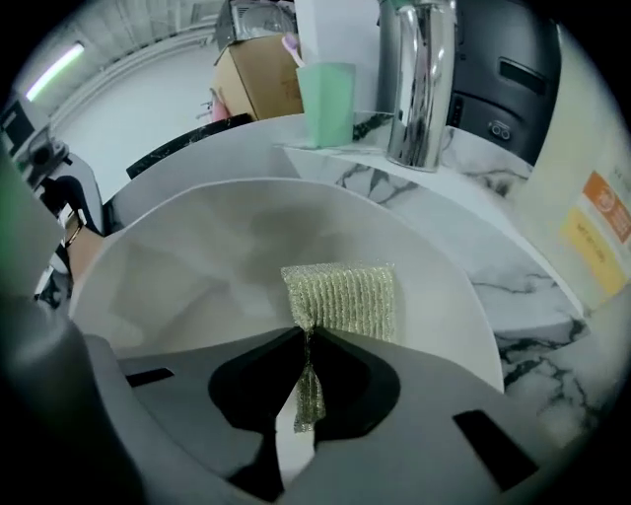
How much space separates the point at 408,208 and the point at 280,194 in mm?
105

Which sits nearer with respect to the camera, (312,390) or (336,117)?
(312,390)

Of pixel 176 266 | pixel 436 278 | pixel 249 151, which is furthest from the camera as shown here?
pixel 249 151

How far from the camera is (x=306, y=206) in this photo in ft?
0.430

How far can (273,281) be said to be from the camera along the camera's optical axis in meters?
0.159

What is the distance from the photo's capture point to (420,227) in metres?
0.096

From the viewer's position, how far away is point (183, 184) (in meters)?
0.157

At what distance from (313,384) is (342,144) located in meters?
0.251

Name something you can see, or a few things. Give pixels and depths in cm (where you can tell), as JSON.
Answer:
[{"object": "chrome tap", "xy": [419, 79]}, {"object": "greenish mesh scrubber", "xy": [339, 295]}, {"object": "pale cream pan", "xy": [207, 265], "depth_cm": 13.1}, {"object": "green cup", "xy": [326, 100]}]

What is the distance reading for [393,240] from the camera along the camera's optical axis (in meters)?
0.108

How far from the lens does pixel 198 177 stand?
0.545 feet

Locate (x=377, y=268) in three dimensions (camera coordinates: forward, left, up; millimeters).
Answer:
(120, -53, -13)

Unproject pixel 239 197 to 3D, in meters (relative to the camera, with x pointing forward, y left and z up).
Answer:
(0.121, 0.067, 0.049)

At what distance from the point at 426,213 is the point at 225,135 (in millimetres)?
251

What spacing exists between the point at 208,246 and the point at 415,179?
0.612ft

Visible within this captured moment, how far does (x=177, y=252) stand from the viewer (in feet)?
0.368

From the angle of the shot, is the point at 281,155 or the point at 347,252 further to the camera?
the point at 281,155

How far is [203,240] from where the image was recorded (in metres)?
0.125
